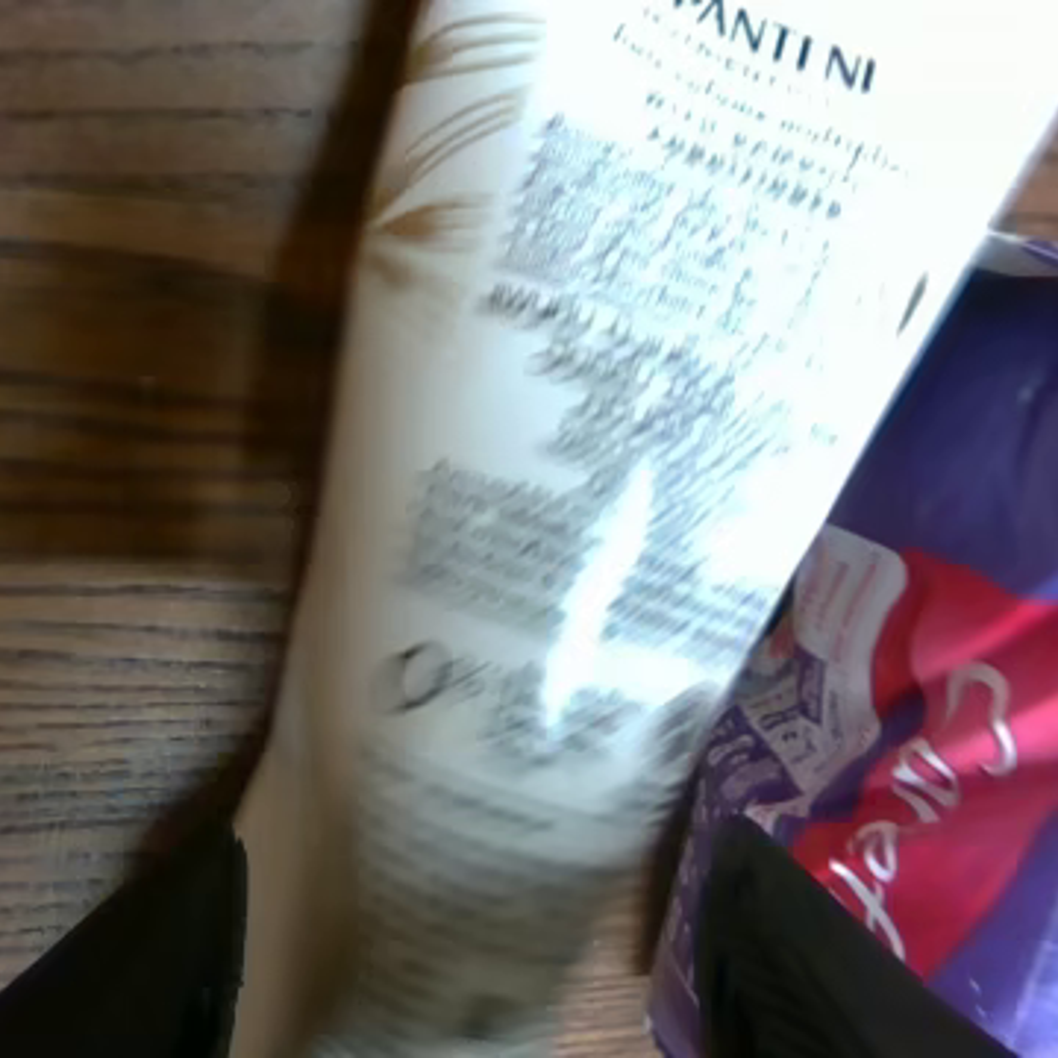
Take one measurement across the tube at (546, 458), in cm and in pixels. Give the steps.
Real span ≈ 4.6 cm
Endpoints: (349, 349), (784, 589)
Span in the image = √((784 - 349)² + (589 - 349)²) = 497 px
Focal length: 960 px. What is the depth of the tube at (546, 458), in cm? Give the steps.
Distance from the camera = focal length · real span / span in the image = 960 · 4.6 / 497 = 8.9 cm
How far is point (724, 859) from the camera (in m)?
0.081
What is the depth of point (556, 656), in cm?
8.6
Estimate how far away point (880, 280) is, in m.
0.086
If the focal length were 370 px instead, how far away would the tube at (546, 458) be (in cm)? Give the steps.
Distance from the camera = focal length · real span / span in the image = 370 · 4.6 / 497 = 3.4 cm
